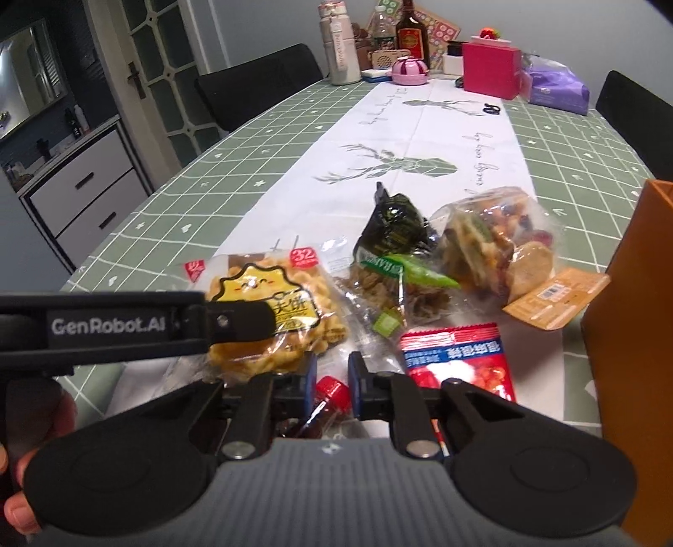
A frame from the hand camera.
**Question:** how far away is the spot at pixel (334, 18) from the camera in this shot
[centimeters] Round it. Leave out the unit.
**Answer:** 56

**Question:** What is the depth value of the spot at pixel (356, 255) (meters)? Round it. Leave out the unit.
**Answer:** 0.21

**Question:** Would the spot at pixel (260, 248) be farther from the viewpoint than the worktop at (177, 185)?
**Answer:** No.

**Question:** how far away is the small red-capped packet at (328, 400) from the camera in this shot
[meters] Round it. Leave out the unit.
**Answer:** 0.13

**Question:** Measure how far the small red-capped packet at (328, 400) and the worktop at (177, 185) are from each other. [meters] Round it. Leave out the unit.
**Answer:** 0.43

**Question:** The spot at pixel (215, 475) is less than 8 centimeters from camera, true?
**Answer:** Yes.

